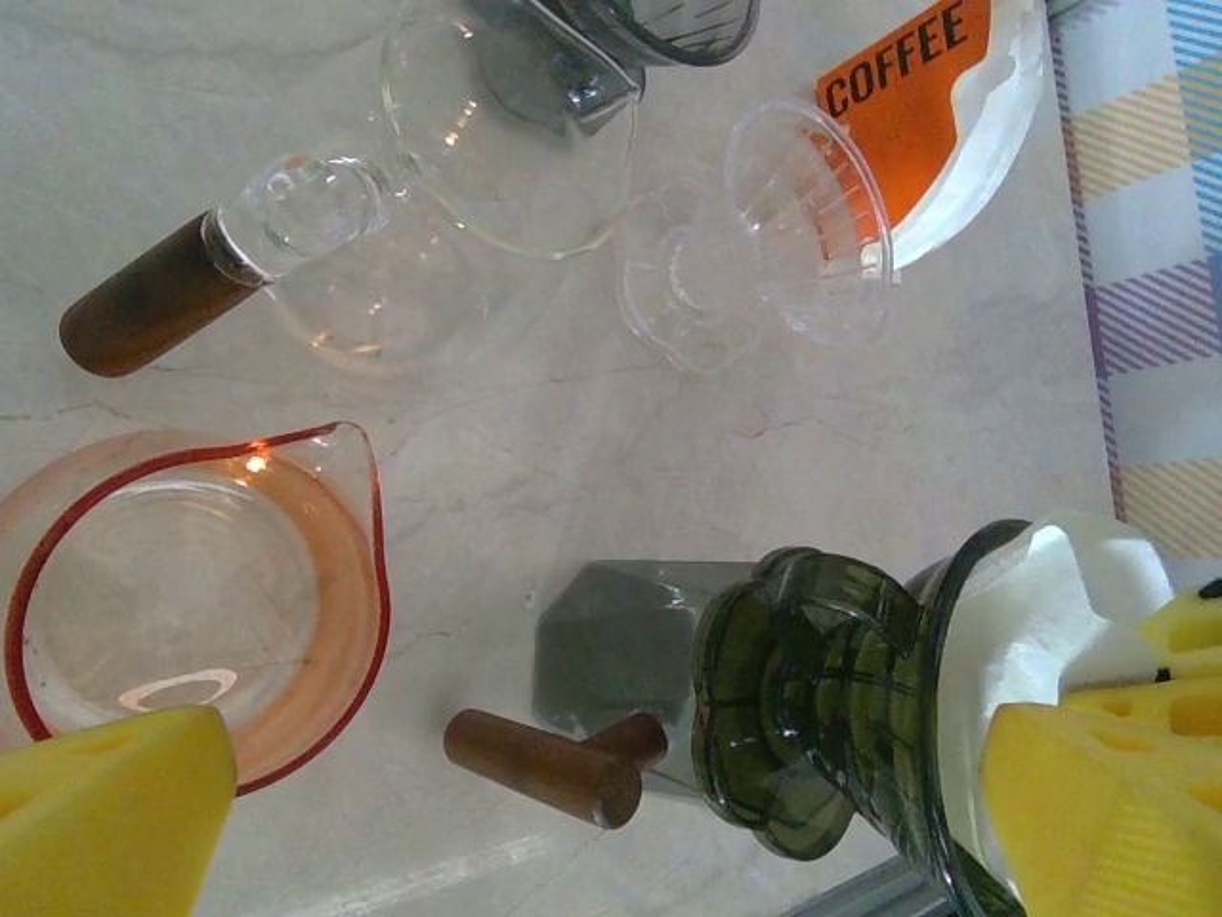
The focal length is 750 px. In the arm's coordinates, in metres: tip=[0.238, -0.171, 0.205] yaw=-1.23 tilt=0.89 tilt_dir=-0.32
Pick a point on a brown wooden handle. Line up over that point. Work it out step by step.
Brown wooden handle: pixel (172, 291)
Where the gripper would land: (249, 668)
Gap right in the picture ≈ -0.041 m
Gap up in the picture ≈ 0.090 m
Picture right, in the arm's axes = (cos(yaw), sin(yaw)) = (cos(-1.23), sin(-1.23)) = (0.334, -0.942)
Picture up, in the arm's axes = (-sin(yaw), cos(yaw)) = (0.942, 0.334)
Move = gap right · picture right + gap up · picture up = -0.041 · (0.334, -0.942) + 0.090 · (0.942, 0.334) = (0.071, 0.069) m
Target = tip + move = (0.238, -0.171) + (0.071, 0.069) = (0.309, -0.102) m
Length of the move = √(0.071² + 0.069²) = 0.099 m
Lined up before moving (within 0.02 m)? 0.099 ≥ 0.02, so no
